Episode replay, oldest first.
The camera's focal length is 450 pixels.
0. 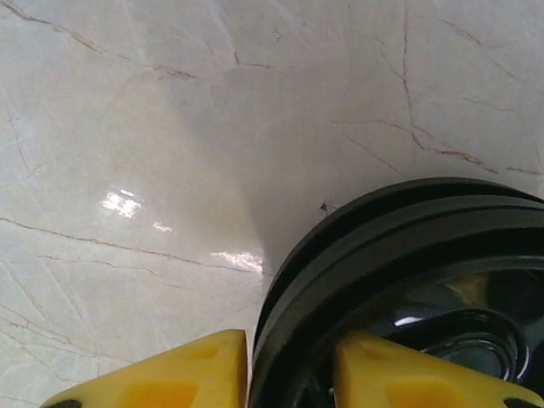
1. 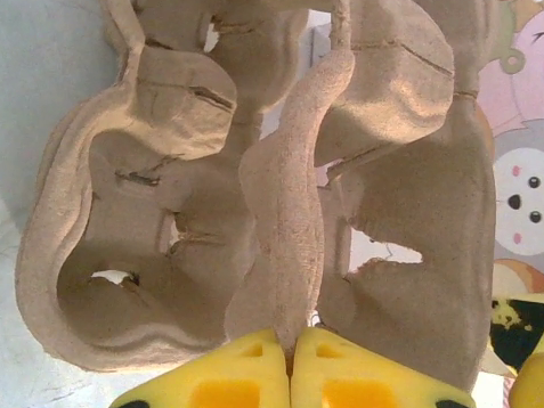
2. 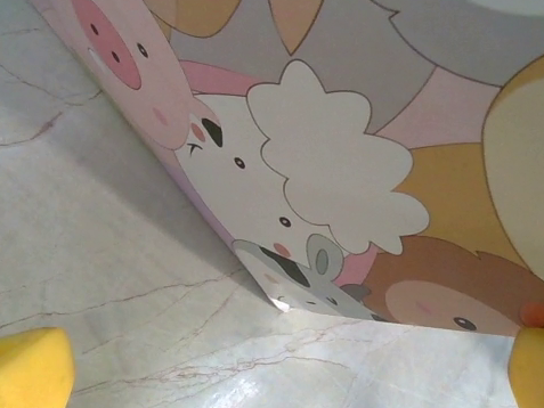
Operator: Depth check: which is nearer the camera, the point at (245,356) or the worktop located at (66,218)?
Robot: the worktop located at (66,218)
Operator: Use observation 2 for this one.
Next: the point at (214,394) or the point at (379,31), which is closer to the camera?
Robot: the point at (379,31)
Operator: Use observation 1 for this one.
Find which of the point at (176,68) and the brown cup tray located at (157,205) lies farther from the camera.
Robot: the brown cup tray located at (157,205)
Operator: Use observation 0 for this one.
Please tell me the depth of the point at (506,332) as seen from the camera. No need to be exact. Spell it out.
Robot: ten centimetres
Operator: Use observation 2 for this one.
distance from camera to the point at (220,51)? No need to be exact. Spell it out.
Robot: nine centimetres
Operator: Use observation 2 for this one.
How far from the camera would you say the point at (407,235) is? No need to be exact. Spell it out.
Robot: nine centimetres
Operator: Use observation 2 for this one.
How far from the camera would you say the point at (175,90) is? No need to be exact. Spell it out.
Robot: eleven centimetres
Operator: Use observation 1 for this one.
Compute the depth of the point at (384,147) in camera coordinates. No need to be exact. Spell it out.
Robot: thirteen centimetres
